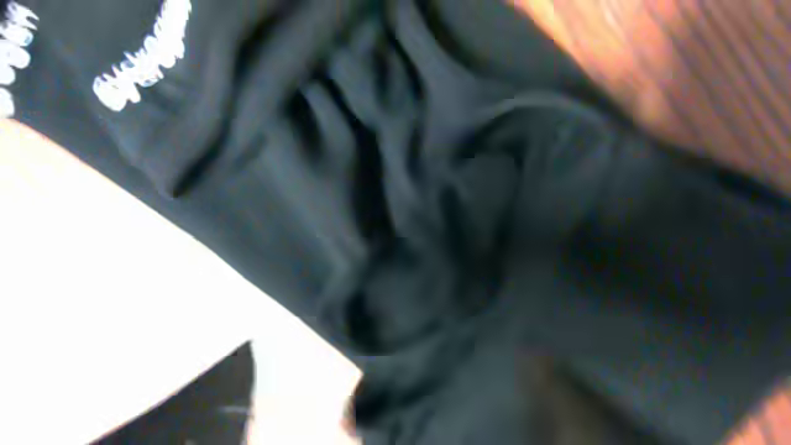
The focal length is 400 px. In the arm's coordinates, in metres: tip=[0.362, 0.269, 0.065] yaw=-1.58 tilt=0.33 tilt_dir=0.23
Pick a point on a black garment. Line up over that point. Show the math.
Black garment: at (473, 229)
Where the gripper would land: (405, 292)
Gap right in the image ≈ 0.026 m
Gap up in the image ≈ 0.025 m
Image right, in the arm's axes = (cos(yaw), sin(yaw)) = (cos(-1.58), sin(-1.58)) = (-0.009, -1.000)
Image up, in the arm's axes = (-sin(yaw), cos(yaw)) = (1.000, -0.009)
Move = gap right · image right + gap up · image up = 0.026 · (-0.009, -1.000) + 0.025 · (1.000, -0.009) = (0.025, -0.026) m
Goal = tip + move = (0.362, 0.269) + (0.025, -0.026) = (0.387, 0.243) m
Distance to move = √(0.025² + (-0.026)²) = 0.036 m
Lined up to begin with (within 0.02 m)? 0.036 ≥ 0.02, so no
